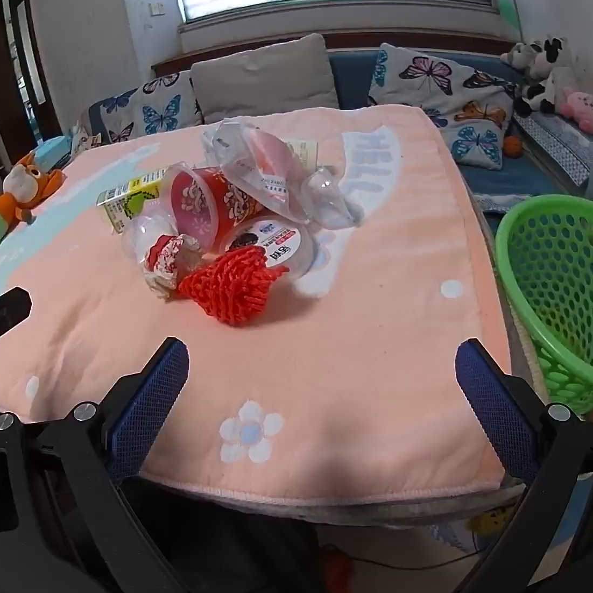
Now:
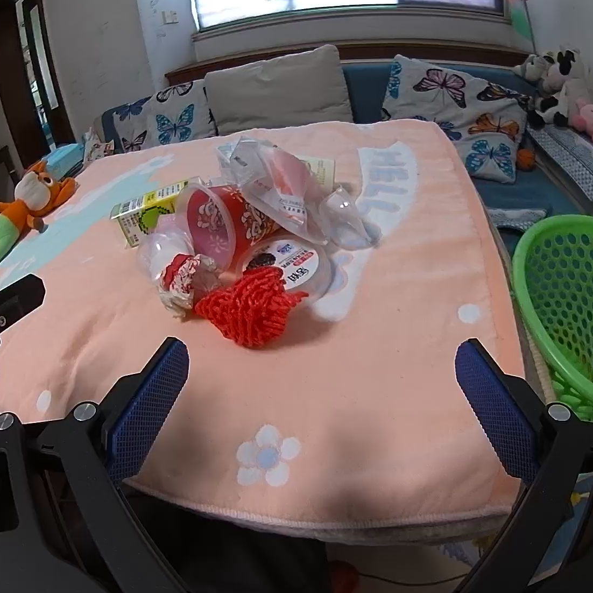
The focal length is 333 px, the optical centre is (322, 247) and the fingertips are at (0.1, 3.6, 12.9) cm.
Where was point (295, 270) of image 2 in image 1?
[277, 249]
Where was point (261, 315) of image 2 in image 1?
[242, 290]
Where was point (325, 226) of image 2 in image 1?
[307, 206]
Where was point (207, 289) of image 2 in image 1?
[191, 268]
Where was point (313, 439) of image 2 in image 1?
[296, 415]
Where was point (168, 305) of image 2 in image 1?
[152, 285]
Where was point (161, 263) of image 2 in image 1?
[146, 245]
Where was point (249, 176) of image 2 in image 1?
[231, 156]
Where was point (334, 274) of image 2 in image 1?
[316, 252]
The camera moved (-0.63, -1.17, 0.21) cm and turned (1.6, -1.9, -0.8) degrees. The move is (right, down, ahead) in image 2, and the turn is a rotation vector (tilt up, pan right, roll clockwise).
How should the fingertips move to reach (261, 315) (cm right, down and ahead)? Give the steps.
Match in image 1: (242, 290)
Lens distortion: small
With the camera's turn undone = (242, 290) rotated by (-1.6, 1.9, 0.8) degrees = (253, 298)
Disparity in y = 298 − 315 = -17 px
Pixels from centre = 298 − 247 = 51 px
Depth = (focal length × move down − pixels from centre × move ahead) / disparity = (333 × (-1.17) − 51 × 0.21) / (-17) = (-389.61 − 10.71) / (-17) = -400.32 / (-17) = 23.5 cm
Right of the camera = (x − centre x) × depth / focal length = (261 − 322) × 23.5 / 333 = -4.3 cm
Down from the camera = (y − centre y) × depth / focal length = (315 − 247) × 23.5 / 333 = 4.8 cm
From the fingertips = (right, down, depth) − fingertips = (-4.3, 4.8, 23.5) − (0.1, 3.6, 12.9) = (-4.4, 1.2, 10.6) cm
Would the fingertips close on that exact spot? no
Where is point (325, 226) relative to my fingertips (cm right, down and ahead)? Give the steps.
Match in image 1: (307, 206)
Lens distortion: small
With the camera's turn undone = (307, 206) rotated by (-1.6, 1.9, 0.8) degrees = (319, 215)
Disparity in y = 215 − 226 = -11 px
Pixels from centre = 215 − 247 = -32 px
Depth = (focal length × move down − pixels from centre × move ahead) / disparity = (333 × (-1.17) − (-32) × 0.21) / (-11) = (-389.61 − (-6.72)) / (-11) = -382.89 / (-11) = 34.8 cm
Right of the camera = (x − centre x) × depth / focal length = (325 − 322) × 34.8 / 333 = 0.3 cm
Down from the camera = (y − centre y) × depth / focal length = (226 − 247) × 34.8 / 333 = -2.2 cm
From the fingertips = (right, down, depth) − fingertips = (0.3, -2.2, 34.8) − (0.1, 3.6, 12.9) = (0.2, -5.8, 21.9) cm
Would the fingertips close on that exact spot? no
